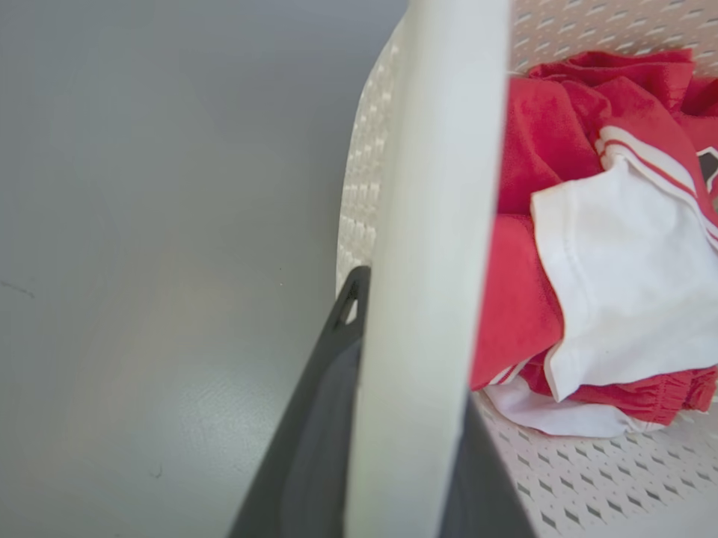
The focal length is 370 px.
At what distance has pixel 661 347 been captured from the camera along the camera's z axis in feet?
0.49

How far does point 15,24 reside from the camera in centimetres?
17.6

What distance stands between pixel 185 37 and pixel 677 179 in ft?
0.82

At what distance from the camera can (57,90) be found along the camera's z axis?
187mm

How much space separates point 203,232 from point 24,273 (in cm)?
9.5

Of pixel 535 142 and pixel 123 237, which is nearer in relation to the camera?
pixel 535 142

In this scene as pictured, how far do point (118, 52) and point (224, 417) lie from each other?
0.22 m

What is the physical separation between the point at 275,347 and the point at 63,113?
174 millimetres

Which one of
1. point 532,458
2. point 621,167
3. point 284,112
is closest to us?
point 621,167

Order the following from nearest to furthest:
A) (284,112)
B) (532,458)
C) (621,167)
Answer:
(621,167) < (532,458) < (284,112)

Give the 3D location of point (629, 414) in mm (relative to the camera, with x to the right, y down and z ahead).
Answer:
(133, 72, 173)

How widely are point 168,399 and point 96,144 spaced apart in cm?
15.5

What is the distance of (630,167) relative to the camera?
0.12m

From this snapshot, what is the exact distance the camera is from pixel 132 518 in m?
0.22

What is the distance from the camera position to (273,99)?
222 mm

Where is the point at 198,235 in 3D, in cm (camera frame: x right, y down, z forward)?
(-9.7, -2.0, 22.1)

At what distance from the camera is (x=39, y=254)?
19.6 cm

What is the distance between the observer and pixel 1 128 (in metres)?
0.18

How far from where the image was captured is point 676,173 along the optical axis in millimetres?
126

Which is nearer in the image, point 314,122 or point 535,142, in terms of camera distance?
point 535,142

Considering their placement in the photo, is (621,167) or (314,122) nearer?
(621,167)

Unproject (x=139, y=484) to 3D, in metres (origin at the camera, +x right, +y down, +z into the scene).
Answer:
(-0.134, 0.132, 0.223)

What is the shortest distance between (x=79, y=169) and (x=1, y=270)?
0.224 ft
